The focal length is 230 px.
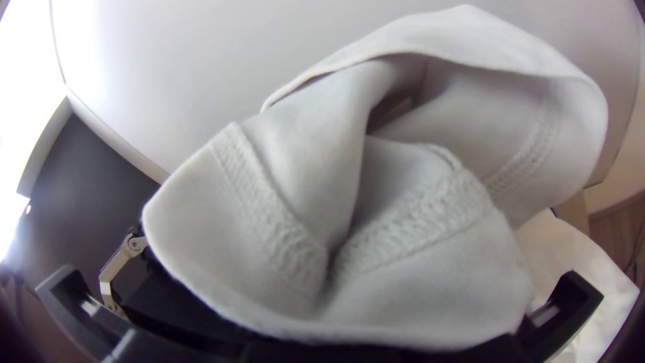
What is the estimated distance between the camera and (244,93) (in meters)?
0.447

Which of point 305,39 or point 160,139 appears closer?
point 305,39

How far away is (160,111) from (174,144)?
204 millimetres

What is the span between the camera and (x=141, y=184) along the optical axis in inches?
53.95

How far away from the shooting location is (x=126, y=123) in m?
0.755

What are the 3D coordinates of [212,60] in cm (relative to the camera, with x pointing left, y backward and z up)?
(21.5, -38.7, 18.2)

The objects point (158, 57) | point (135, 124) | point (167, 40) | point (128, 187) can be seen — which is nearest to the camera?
point (167, 40)

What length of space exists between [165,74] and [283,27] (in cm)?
35.5

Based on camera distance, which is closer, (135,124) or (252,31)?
(252,31)

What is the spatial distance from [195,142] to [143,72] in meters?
0.300

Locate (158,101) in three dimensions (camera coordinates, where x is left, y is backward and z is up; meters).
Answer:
(0.494, -0.551, 0.158)

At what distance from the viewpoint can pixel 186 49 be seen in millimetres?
372

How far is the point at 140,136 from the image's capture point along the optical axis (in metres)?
0.810

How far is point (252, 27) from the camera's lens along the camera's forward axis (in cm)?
31.4

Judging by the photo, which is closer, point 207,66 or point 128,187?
point 207,66

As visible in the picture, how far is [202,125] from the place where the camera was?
592 millimetres

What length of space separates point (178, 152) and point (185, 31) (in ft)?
2.001

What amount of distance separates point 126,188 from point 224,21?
5.561 ft

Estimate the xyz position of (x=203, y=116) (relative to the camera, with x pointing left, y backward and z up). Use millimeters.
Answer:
(321, -555, 100)

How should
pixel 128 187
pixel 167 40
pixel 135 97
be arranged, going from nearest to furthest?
pixel 167 40, pixel 135 97, pixel 128 187

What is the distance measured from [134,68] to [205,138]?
0.321 m

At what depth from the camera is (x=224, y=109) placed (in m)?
0.505

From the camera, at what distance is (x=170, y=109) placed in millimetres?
570
